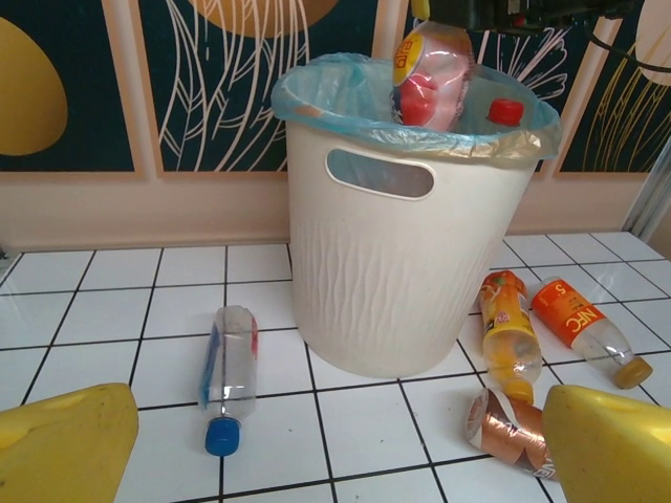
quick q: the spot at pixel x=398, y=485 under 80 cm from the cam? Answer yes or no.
yes
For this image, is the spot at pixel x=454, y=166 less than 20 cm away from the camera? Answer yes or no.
no
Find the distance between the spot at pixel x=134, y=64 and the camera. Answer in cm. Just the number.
54.6
